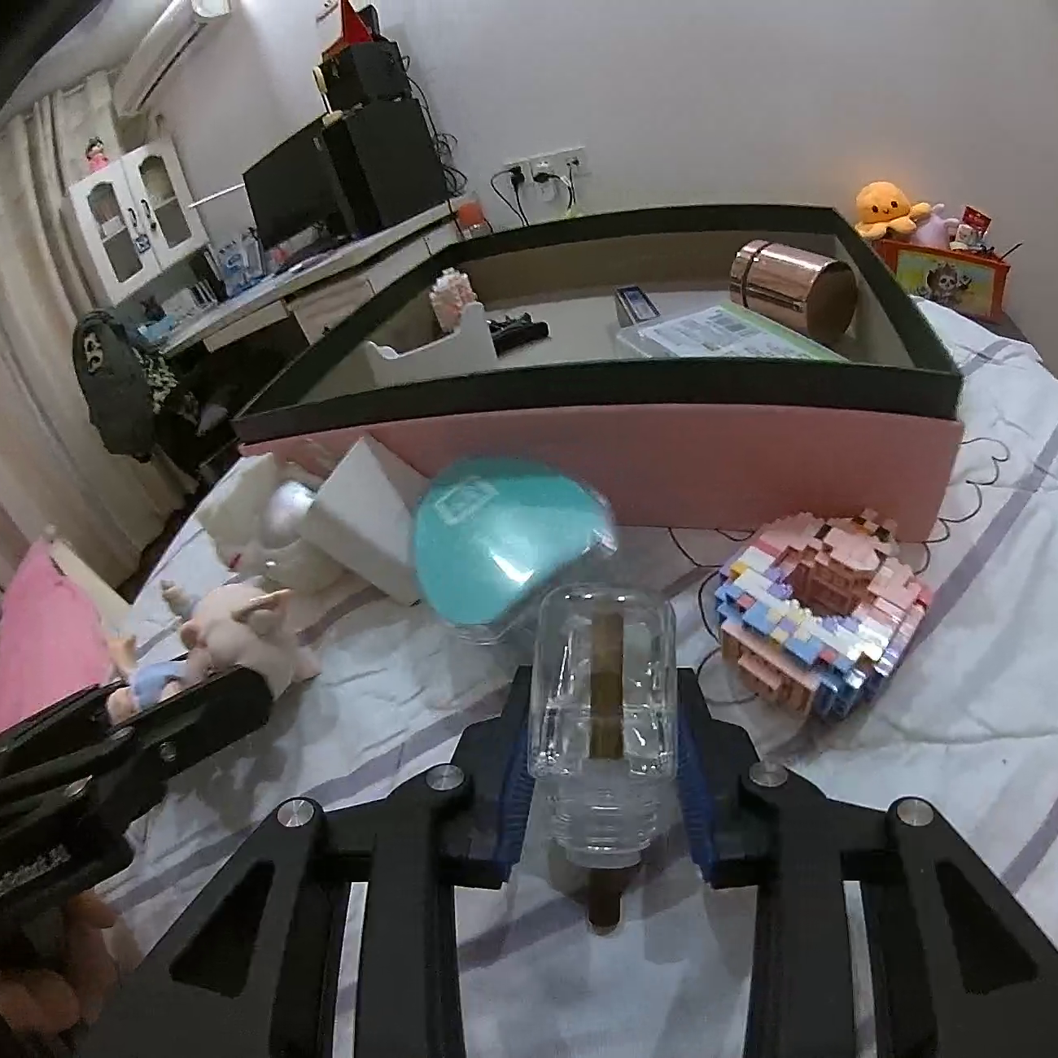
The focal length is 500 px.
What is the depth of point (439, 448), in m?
0.16
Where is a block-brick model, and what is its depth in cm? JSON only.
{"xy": [823, 618], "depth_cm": 10.7}
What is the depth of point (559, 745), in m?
0.09
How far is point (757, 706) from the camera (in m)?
0.12
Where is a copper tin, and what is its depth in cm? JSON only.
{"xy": [790, 285], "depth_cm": 19.6}
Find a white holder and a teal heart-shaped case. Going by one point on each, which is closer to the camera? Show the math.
White holder: at (432, 350), depth ≈ 17.8 cm
Teal heart-shaped case: at (497, 545), depth ≈ 12.7 cm
Comparison: 12.7 < 17.8
Closer: teal heart-shaped case
